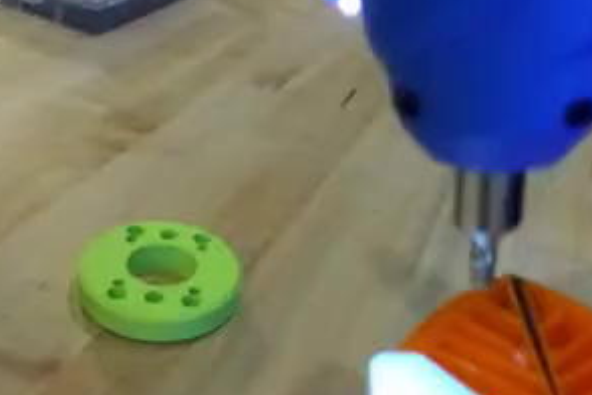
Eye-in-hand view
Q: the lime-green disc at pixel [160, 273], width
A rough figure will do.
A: 8 centimeters
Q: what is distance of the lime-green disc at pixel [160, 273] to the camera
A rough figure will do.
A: 42 centimeters
